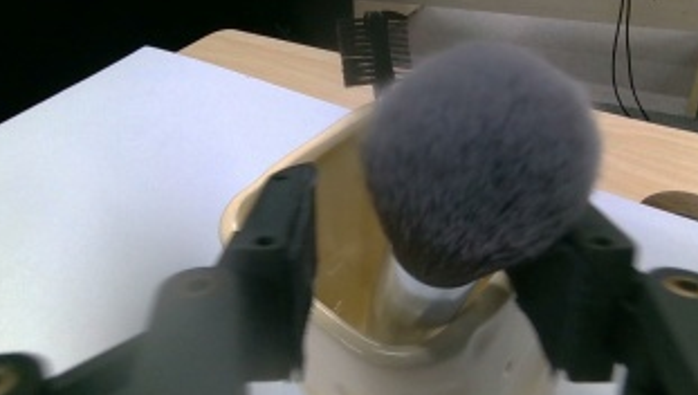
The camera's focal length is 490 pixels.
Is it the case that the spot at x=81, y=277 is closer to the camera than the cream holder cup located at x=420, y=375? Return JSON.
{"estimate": false}
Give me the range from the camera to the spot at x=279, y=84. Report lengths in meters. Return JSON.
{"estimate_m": 0.474}
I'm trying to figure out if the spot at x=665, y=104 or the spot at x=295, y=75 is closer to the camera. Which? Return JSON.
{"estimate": "spot at x=295, y=75"}
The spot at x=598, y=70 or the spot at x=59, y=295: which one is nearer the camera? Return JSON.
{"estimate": "spot at x=59, y=295"}
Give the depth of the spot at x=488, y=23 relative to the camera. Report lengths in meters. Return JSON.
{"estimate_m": 1.621}
